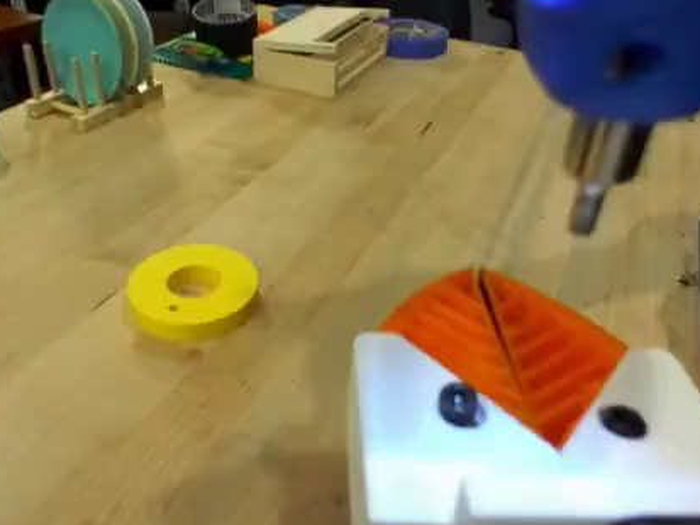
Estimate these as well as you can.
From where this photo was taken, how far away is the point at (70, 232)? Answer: approximately 48.6 cm
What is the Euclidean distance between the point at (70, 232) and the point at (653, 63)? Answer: approximately 48.6 cm
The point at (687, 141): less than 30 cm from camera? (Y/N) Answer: N
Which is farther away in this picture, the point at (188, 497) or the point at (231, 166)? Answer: the point at (231, 166)
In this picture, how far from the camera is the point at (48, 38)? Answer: approximately 64.9 cm
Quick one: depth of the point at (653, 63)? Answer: approximately 7.6 cm
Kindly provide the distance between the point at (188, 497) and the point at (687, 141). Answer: approximately 65.4 cm
